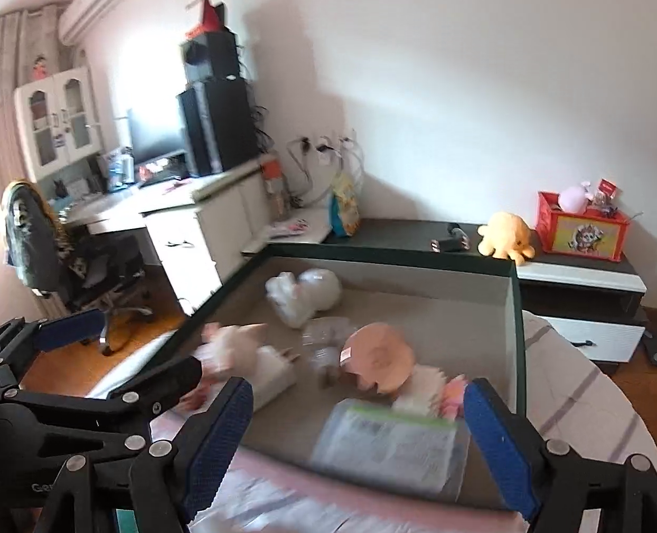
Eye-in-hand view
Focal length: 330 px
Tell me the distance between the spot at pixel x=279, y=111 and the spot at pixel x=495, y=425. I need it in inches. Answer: 55.7 inches.
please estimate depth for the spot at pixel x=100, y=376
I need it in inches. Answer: 52.2 inches.
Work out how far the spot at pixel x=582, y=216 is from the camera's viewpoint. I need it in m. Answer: 0.828 meters.
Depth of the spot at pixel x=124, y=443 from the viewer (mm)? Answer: 76 millimeters.
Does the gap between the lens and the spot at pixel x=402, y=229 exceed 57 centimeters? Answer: Yes.
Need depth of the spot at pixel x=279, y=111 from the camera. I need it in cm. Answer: 127.2 centimeters.
